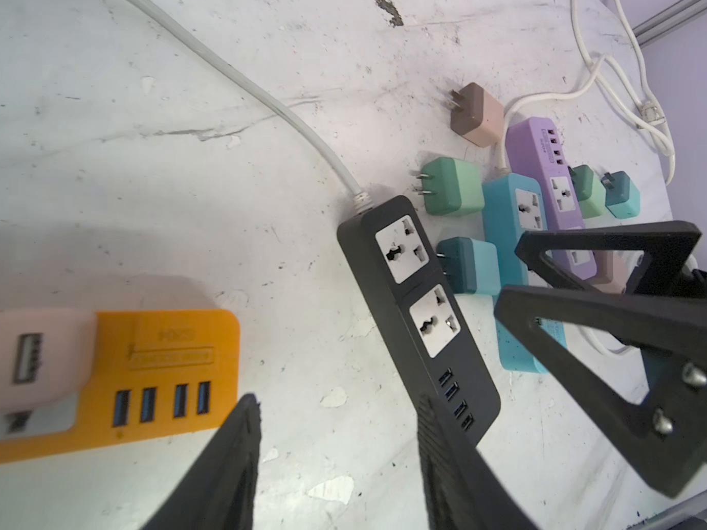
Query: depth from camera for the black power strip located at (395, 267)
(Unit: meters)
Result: 0.222 m
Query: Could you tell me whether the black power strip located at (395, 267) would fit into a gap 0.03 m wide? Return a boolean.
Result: False
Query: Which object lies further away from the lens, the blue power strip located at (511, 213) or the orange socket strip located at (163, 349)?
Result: The blue power strip
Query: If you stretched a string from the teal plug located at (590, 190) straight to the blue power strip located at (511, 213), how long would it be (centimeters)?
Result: 15.8 cm
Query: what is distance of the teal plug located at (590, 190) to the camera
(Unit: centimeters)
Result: 38.5 cm
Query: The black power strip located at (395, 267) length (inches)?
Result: 6.2 in
